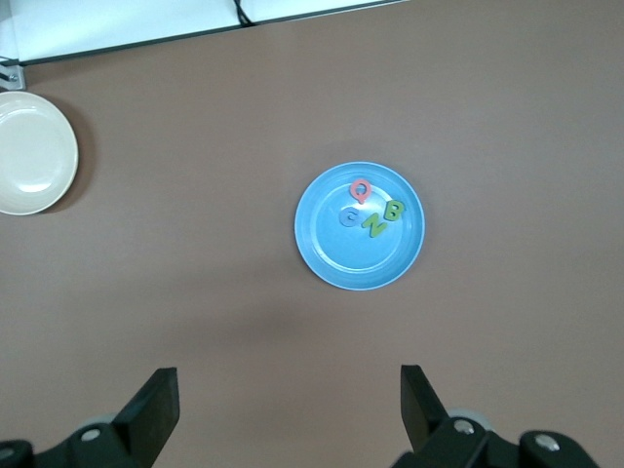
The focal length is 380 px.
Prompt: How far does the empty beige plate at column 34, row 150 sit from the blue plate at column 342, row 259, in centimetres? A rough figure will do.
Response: Just about 54 centimetres.

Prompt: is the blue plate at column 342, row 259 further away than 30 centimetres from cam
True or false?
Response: true

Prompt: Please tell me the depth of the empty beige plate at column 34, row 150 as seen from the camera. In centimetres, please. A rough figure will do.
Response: Depth: 63 centimetres.

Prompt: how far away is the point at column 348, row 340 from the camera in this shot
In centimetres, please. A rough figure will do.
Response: I'd say 61 centimetres.

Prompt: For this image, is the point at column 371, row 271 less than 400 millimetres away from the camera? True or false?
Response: false

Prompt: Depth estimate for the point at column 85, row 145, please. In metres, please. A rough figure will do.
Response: It's about 0.63 metres away.

